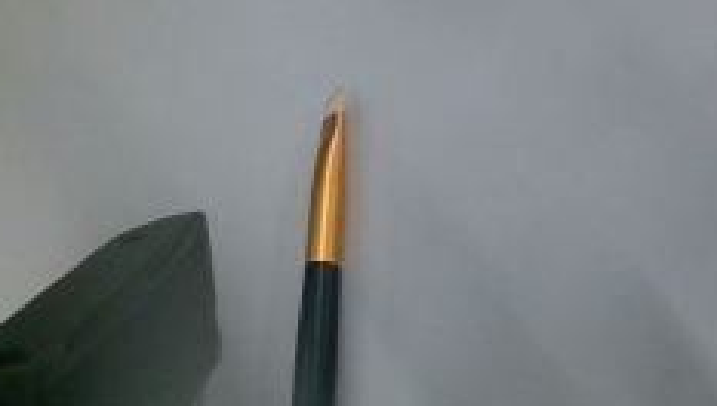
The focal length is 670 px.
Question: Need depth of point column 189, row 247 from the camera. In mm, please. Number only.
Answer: 86

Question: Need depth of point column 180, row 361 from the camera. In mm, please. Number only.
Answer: 84

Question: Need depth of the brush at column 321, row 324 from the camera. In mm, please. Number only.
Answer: 135

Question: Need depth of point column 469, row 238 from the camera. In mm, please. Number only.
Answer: 142

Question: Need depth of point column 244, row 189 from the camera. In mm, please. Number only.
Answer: 156

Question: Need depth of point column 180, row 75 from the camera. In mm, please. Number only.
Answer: 172

